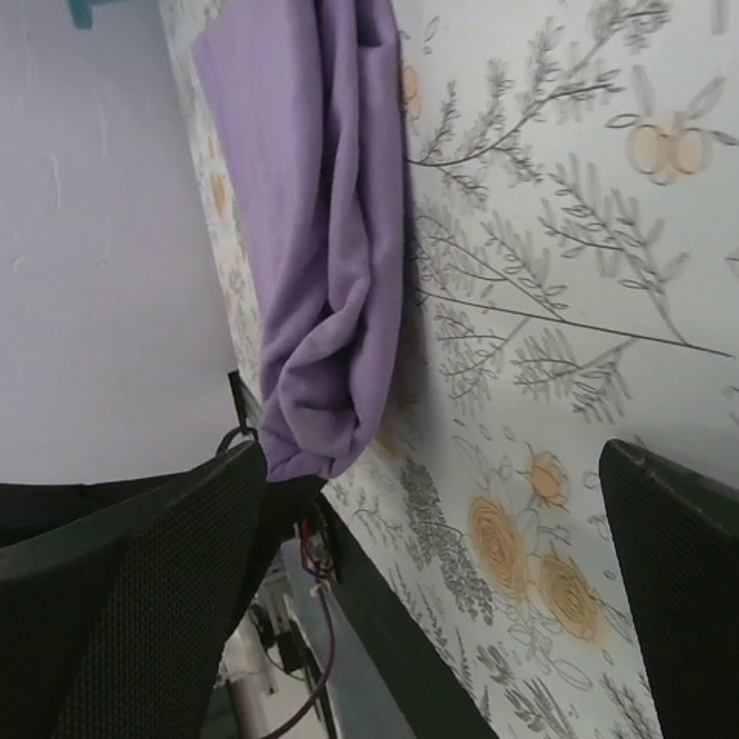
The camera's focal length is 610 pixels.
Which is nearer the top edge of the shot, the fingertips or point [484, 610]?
The fingertips
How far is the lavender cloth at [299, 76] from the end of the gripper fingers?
About 12.7 centimeters
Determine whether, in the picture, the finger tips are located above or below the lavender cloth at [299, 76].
Below
